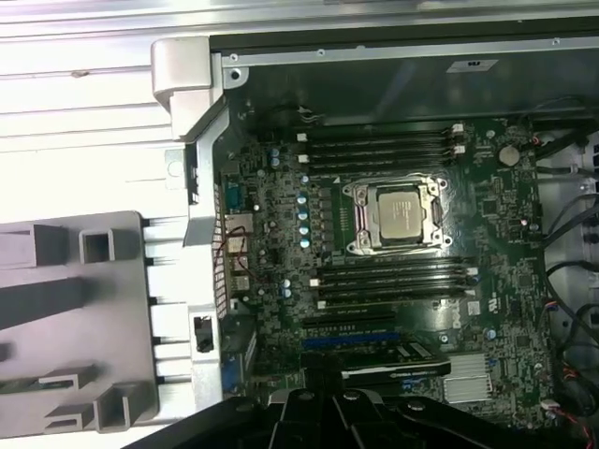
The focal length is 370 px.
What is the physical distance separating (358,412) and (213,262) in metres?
0.12

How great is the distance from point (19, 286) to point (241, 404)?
260mm

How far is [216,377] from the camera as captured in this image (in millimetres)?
202

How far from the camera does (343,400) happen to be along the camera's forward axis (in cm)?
11.9

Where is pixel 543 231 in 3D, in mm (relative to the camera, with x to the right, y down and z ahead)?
(244, 1, 366)

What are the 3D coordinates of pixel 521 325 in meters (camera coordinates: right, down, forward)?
(0.218, 0.093, 0.358)

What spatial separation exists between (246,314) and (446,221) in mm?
212

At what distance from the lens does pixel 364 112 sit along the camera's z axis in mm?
343

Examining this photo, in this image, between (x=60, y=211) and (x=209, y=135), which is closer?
(x=209, y=135)

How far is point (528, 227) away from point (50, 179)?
48.1 cm

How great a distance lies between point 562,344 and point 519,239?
0.11 meters

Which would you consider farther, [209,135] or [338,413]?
[209,135]

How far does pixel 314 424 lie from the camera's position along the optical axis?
9.9cm

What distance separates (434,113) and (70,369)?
42.6 centimetres

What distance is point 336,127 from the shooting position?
360mm

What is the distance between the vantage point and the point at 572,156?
1.235ft

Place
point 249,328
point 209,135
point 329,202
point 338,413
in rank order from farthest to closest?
point 329,202 > point 249,328 > point 209,135 > point 338,413

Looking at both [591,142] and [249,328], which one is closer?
[249,328]

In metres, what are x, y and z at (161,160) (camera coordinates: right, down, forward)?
(-0.139, -0.071, 0.376)

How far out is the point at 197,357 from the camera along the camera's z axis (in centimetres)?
20.3

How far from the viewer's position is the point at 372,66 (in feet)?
0.74

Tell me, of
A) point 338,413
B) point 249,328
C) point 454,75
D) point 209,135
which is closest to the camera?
point 338,413

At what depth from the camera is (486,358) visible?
0.35 meters
